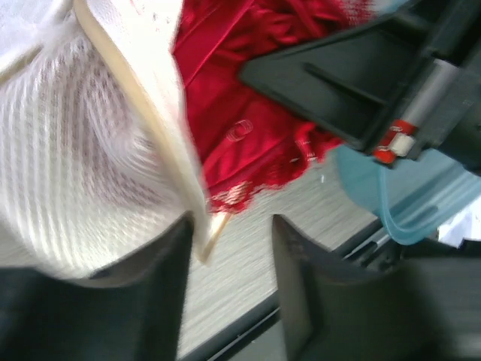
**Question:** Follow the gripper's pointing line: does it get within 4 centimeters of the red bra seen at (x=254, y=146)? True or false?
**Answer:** True.

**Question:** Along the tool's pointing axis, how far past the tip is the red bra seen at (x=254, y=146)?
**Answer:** 0.03 meters.

